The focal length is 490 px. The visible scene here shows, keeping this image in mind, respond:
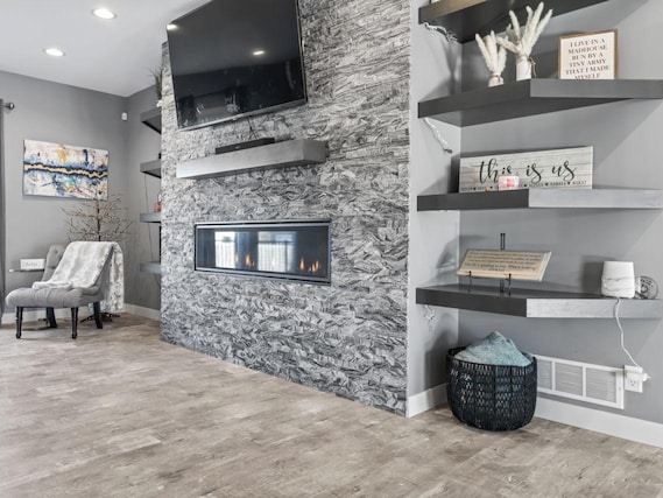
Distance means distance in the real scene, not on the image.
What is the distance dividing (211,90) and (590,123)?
7.69 feet

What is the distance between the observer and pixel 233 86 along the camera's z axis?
10.4ft

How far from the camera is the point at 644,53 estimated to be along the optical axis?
2069mm

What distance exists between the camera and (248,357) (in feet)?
10.7

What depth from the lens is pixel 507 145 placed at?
2463 mm

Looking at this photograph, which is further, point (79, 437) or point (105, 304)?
point (105, 304)

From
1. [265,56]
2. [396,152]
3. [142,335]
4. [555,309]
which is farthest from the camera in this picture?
[142,335]

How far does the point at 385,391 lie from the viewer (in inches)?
96.2

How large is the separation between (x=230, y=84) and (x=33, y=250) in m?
3.25

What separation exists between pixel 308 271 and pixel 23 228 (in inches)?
146

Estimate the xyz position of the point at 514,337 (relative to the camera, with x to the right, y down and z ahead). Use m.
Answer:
(0.92, 0.45, 2.48)

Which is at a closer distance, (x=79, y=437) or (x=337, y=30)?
(x=79, y=437)

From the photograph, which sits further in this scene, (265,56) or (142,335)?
(142,335)

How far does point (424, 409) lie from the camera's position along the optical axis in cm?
245

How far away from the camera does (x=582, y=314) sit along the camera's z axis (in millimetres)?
2019

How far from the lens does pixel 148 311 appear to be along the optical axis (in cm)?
526

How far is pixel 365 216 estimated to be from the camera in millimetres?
2542

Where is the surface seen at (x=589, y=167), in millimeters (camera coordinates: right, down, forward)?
(1149, -364, 2186)

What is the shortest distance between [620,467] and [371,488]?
962 millimetres

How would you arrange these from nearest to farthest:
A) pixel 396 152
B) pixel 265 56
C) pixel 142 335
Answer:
pixel 396 152
pixel 265 56
pixel 142 335

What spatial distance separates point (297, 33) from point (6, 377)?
268cm

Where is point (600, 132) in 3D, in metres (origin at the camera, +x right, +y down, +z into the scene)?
(1.20, -0.52, 2.18)

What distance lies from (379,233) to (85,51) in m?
3.44
